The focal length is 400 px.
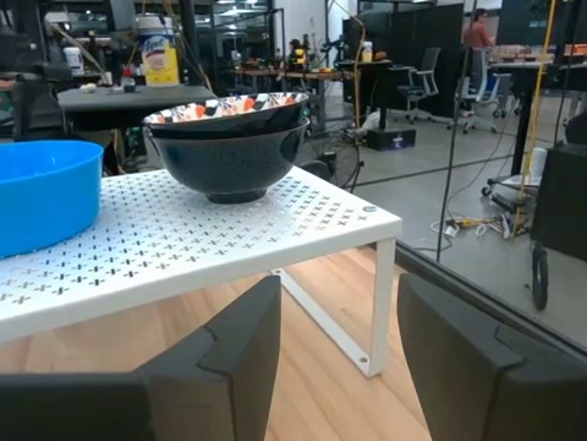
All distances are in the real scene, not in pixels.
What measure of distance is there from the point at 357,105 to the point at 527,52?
1.428 m

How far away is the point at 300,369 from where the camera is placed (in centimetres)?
32.6

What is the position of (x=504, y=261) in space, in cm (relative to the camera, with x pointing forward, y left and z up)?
(192.2, -104.7, -20.3)

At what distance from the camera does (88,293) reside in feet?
0.636

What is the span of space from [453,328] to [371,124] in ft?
12.025

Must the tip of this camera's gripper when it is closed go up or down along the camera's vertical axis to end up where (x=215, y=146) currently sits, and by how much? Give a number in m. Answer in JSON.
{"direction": "up", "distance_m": 0.066}

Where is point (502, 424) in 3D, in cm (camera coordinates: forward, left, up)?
(6.1, -3.3, -3.2)

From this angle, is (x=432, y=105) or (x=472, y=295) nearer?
(x=472, y=295)

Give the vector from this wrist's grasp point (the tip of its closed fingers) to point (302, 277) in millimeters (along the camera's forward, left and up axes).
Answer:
(356, 3, -48)

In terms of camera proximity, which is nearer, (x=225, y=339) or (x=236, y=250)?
(x=225, y=339)

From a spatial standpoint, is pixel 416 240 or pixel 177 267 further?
pixel 416 240

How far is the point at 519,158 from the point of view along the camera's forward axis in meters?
2.631

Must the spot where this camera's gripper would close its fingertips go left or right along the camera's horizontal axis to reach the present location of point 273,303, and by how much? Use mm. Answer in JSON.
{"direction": "left", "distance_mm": 18}

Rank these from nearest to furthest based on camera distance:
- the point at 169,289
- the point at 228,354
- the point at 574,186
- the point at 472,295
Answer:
1. the point at 228,354
2. the point at 169,289
3. the point at 472,295
4. the point at 574,186

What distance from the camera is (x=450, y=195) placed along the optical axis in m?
2.798

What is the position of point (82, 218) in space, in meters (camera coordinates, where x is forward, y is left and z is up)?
(0.257, 0.135, 0.001)

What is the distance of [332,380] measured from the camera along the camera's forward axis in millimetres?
312

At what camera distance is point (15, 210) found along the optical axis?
0.218m

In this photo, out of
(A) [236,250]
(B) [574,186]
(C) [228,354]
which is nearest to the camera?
(C) [228,354]

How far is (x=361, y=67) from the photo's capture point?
3493mm

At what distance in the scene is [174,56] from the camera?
1.298 metres

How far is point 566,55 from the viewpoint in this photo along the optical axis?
2.041 metres

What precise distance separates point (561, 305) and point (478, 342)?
1900mm

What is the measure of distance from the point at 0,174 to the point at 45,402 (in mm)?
327

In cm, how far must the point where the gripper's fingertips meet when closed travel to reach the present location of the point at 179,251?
14.8

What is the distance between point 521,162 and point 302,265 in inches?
106.66

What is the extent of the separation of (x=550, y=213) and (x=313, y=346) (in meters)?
2.098
